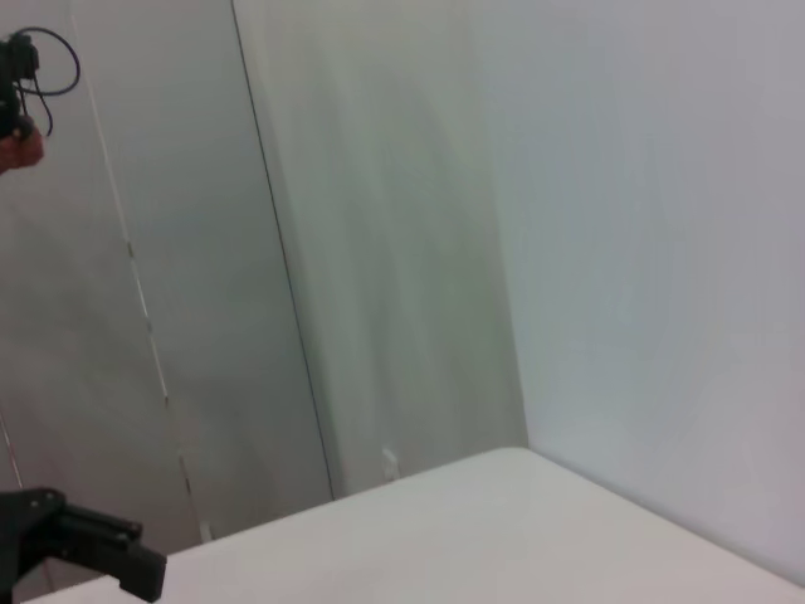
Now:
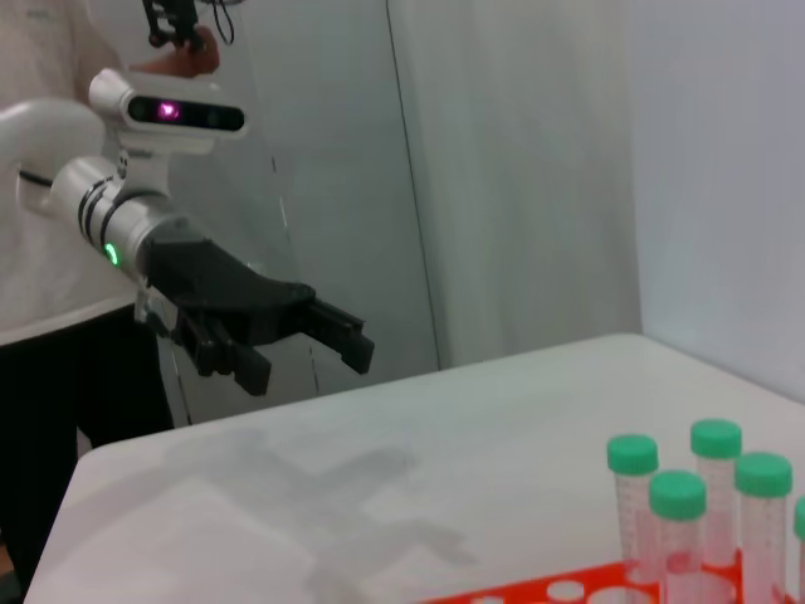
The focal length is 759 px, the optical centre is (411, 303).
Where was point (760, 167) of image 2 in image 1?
[651, 275]
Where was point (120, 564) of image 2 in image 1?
out of view
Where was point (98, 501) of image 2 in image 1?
out of view
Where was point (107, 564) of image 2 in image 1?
out of view
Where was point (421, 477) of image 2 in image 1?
out of view
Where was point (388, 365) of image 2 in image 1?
[269, 473]
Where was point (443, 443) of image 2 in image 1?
out of view
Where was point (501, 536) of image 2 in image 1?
out of view
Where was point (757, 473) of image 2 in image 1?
out of view
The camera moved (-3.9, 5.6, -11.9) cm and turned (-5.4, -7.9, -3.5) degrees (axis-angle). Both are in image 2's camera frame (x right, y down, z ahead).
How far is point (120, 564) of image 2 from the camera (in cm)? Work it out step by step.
In image 1: out of view, so can't triangulate
Depth by eye ≈ 52.8 cm
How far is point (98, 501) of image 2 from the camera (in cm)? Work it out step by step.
In image 1: out of view, so can't triangulate
Depth by eye ≈ 62.3 cm
